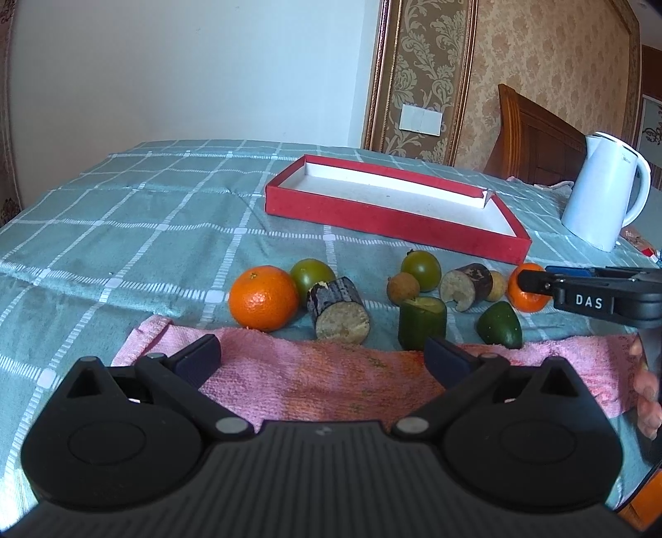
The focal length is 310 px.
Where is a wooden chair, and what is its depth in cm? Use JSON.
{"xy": [534, 137], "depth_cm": 108.7}
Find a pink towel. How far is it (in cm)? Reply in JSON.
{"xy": [331, 381], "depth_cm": 14.5}
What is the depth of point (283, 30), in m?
0.739
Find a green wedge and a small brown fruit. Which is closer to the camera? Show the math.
Green wedge: at (500, 325), depth ≈ 19.0 cm
Small brown fruit: at (402, 287), depth ≈ 22.5 cm
Comparison: 19.0 < 22.5
Answer: green wedge
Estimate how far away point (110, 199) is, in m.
0.344
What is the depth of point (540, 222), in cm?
49.1
